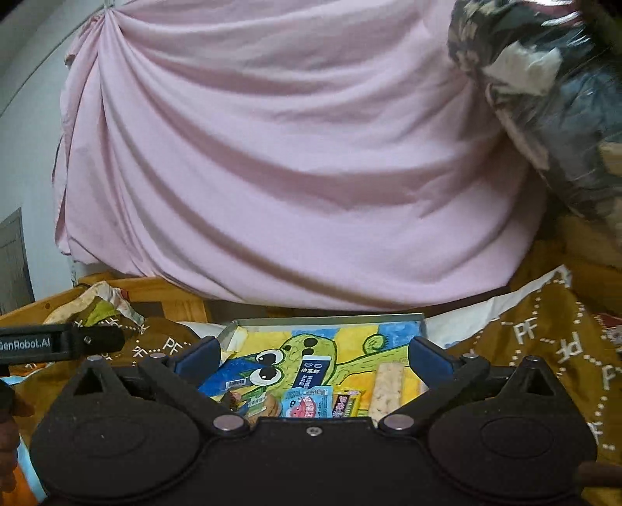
how far is it pixel (375,411) to pixel (380,54)
(Unit: cm)
59.6
For the pale rice bar near (385,385) and the dark blue sachet near (313,372), which is farther from the camera?
dark blue sachet
How far from the camera would you say the light blue packet near (307,403) is (cm)?
32.2
Let me know the depth of the yellow packet near (346,403). (Unit: cm)
32.4
Which one is closer to the lens, pixel (380,54) or pixel (152,228), in this image?
pixel (380,54)
What is the distance between the camera and pixel (315,379) (cm)?
38.5
what is distance of pixel (322,90) to the camera
(Unit: cm)
47.8
what's the real distance pixel (322,90) to the dark blue sachet near (313,372)
(Unit: cm)
49.2
